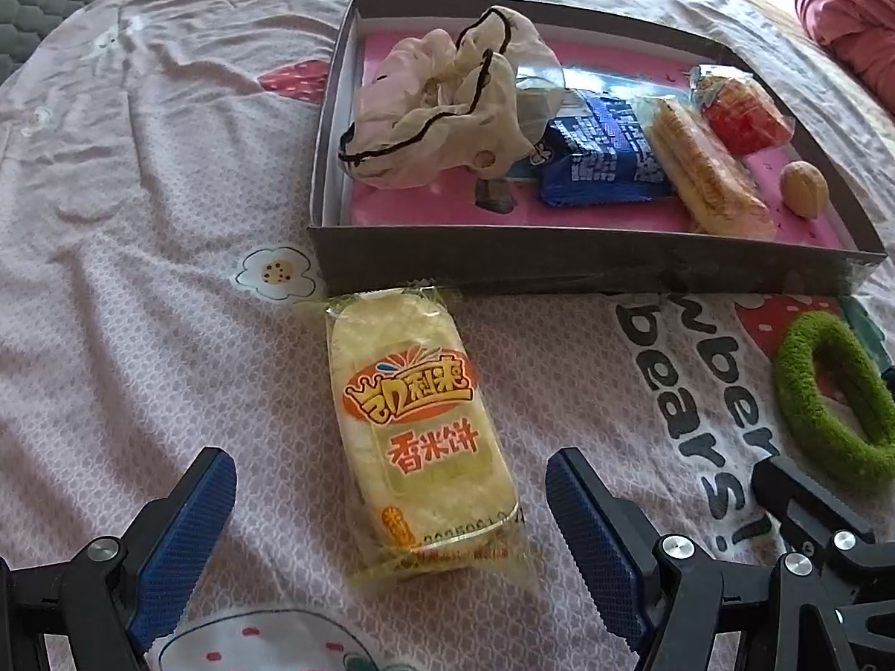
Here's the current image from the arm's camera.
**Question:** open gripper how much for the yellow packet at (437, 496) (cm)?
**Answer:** Somewhere near 3.9 cm.

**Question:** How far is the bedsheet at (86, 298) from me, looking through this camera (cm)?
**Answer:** 16.2 cm or so.

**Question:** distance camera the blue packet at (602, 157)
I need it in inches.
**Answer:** 6.8 in from the camera.

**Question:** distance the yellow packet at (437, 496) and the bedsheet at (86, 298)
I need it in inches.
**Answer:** roughly 6.3 in

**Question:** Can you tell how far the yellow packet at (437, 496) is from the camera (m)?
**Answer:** It's roughly 0.106 m from the lens.

